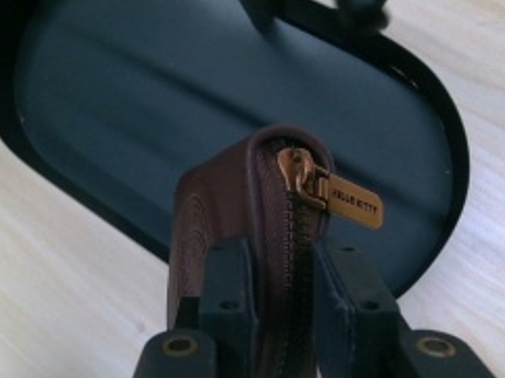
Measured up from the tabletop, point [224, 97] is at zero centimetres.
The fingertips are fourteen centimetres off the tabletop.
